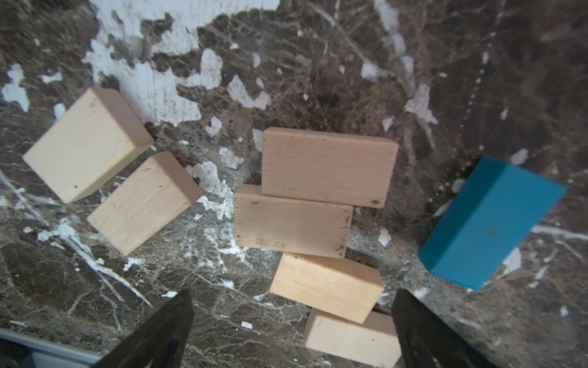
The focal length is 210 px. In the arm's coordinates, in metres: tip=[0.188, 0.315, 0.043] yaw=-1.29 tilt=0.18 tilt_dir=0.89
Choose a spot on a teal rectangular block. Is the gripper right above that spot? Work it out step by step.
Teal rectangular block: pixel (490, 220)
Spot straight below the gripper: (297, 268)
Gap right in the picture ≈ 0.091 m
Gap up in the picture ≈ 0.033 m
Picture right, in the arm's axes = (cos(yaw), sin(yaw)) = (cos(-1.29), sin(-1.29)) = (0.277, -0.961)
Picture up, in the arm's axes = (-sin(yaw), cos(yaw)) = (0.961, 0.277)
Move = gap right × picture right + gap up × picture up = 0.091 × (0.277, -0.961) + 0.033 × (0.961, 0.277) = (0.057, -0.078) m
Goal = tip + move = (0.188, 0.315) + (0.057, -0.078) = (0.245, 0.237) m
Length of the move = √(0.057² + (-0.078)²) = 0.097 m
Lined up (within 0.02 m)? 0.097 ≥ 0.02, so no
